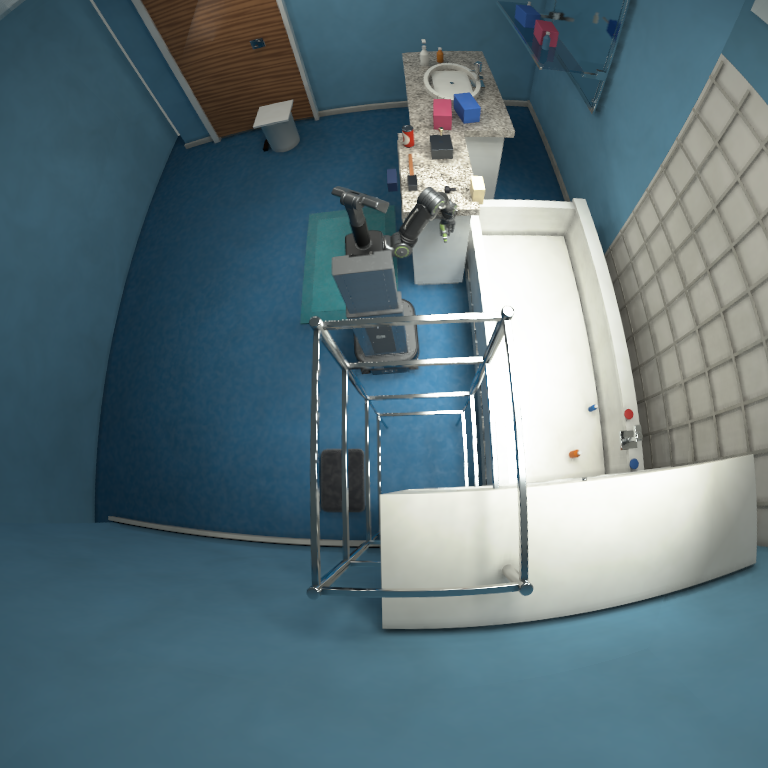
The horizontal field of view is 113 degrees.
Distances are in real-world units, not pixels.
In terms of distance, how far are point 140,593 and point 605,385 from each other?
2.450 meters

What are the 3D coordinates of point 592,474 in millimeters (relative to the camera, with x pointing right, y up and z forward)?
(1219, -529, 2023)

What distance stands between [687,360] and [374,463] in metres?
1.884

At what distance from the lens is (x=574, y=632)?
72.0 centimetres

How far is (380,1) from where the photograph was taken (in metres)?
2.120

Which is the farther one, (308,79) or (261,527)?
(308,79)

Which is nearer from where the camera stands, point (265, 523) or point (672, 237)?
point (672, 237)

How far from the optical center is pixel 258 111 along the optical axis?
115.64 inches

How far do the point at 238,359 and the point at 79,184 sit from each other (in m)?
2.178

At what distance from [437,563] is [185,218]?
366.3cm

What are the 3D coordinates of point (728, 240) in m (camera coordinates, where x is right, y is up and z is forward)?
(1.387, 0.578, 1.065)

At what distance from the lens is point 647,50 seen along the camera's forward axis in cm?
115.0

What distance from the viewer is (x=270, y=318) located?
2763 mm

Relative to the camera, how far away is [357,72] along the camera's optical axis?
287.2 cm

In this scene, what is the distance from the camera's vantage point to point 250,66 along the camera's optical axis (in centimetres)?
260.0

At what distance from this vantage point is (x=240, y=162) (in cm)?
329.0

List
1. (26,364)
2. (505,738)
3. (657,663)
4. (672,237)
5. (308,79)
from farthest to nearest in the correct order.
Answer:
1. (308,79)
2. (26,364)
3. (672,237)
4. (657,663)
5. (505,738)

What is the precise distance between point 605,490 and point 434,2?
3.653 metres

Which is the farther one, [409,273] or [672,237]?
[409,273]

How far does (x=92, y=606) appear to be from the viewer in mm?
752

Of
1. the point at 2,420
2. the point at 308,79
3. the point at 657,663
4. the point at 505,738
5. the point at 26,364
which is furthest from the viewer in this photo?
the point at 308,79

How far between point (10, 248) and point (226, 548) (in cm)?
255.8

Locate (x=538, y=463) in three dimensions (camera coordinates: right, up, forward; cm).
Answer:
(88.1, -45.3, 208.1)
